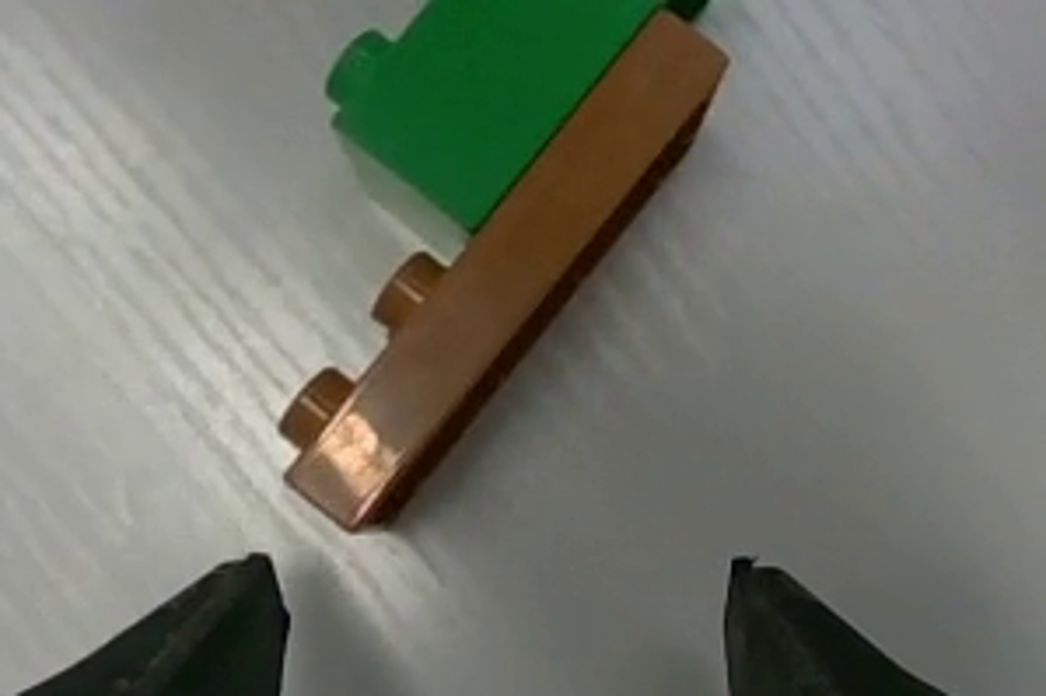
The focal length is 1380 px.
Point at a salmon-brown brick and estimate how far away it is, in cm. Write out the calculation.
Pixel: (512, 313)
Edge pixels: (314, 501), (690, 27)
Span in the image = √((690 − 314)² + (501 − 27)²) = 605 px
Actual span ≈ 6.3 cm
Depth = focal length × actual span ÷ span in the image = 1380 × 6.3 ÷ 605 = 14.4 cm
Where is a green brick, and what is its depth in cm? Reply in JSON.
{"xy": [533, 33], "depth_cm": 14.4}
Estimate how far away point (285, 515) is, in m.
0.170
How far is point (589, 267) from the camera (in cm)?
16.7
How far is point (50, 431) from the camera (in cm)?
17.0
